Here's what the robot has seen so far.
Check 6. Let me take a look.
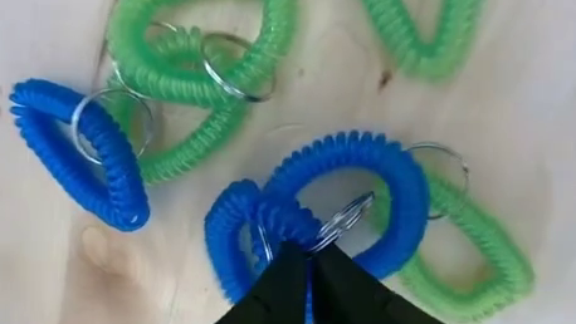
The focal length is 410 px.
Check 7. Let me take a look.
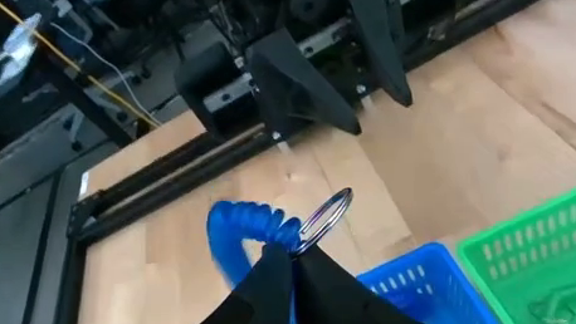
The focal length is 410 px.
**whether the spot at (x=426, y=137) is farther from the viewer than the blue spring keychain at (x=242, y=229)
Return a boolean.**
true

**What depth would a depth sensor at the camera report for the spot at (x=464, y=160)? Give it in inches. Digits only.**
14.7

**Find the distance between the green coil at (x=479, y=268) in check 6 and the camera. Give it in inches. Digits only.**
5.1

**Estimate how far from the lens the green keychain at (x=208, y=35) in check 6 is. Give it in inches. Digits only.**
4.8

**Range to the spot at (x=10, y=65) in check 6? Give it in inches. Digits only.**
5.4

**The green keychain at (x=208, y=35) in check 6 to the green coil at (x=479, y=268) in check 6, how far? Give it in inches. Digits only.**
4.3

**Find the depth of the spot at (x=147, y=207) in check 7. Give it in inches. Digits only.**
20.2

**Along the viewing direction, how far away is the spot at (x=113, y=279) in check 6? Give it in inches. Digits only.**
5.9

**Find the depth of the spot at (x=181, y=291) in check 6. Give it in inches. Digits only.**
5.8

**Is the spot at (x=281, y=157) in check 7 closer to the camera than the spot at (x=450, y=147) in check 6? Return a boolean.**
false

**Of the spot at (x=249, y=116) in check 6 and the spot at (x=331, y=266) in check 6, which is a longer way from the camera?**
spot at (x=249, y=116) in check 6

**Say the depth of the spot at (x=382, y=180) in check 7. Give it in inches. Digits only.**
15.6

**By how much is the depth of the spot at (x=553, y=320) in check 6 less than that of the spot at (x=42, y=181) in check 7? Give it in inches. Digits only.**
95.7

